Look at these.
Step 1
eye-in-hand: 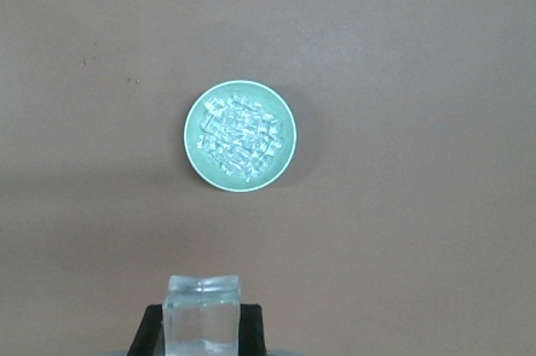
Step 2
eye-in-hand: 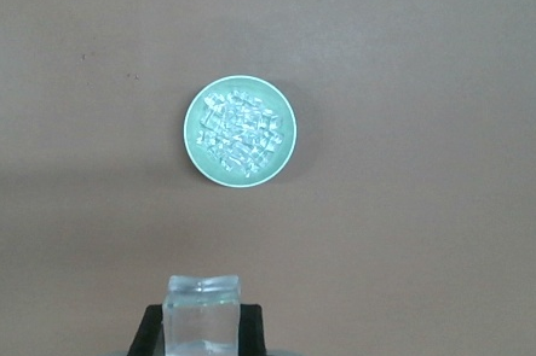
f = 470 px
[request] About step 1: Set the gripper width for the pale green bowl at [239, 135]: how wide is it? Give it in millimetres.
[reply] 138 mm
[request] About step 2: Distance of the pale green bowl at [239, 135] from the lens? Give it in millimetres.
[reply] 586 mm
